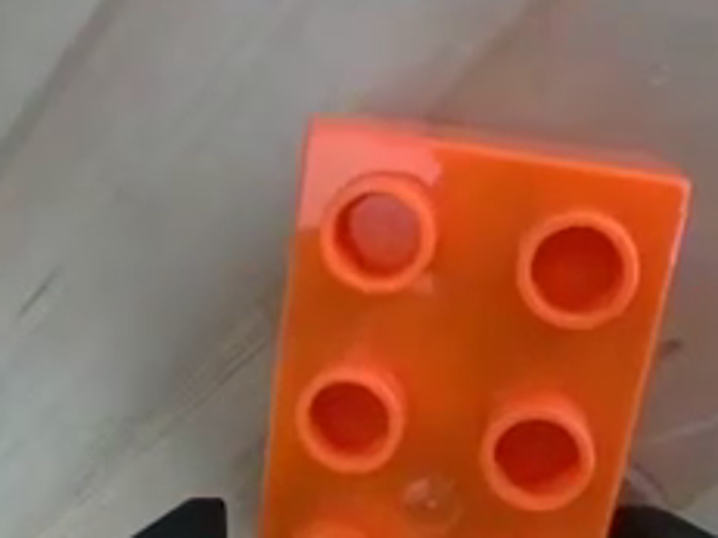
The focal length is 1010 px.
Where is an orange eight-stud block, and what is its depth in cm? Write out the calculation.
Position in the image: (461, 464)
Edge pixels: (271, 438), (614, 498)
Size in the image = sqrt((614 - 271)^2 + (498 - 438)^2) = 348 px
True size: about 2.9 cm
Depth = focal length * true size / size in the image = 1010 * 2.9 / 348 = 8.4 cm
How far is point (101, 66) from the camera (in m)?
0.095
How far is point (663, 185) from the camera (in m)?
0.075
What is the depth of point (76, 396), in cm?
10.6
